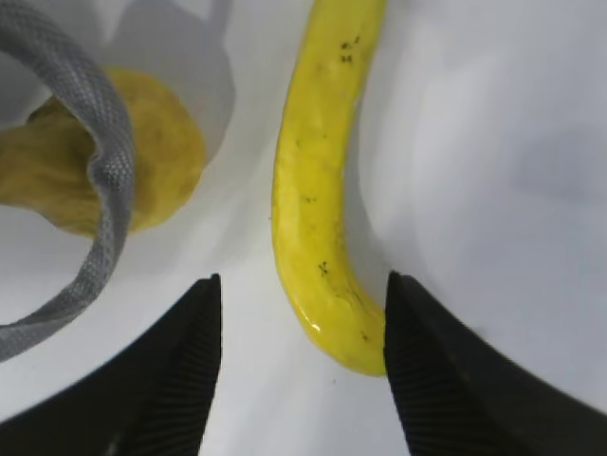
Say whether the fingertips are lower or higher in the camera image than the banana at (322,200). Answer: Lower.
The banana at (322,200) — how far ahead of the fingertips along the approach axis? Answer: About 10.3 centimetres.
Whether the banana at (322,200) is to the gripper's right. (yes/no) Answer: Yes.
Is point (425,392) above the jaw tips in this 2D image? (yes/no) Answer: No.
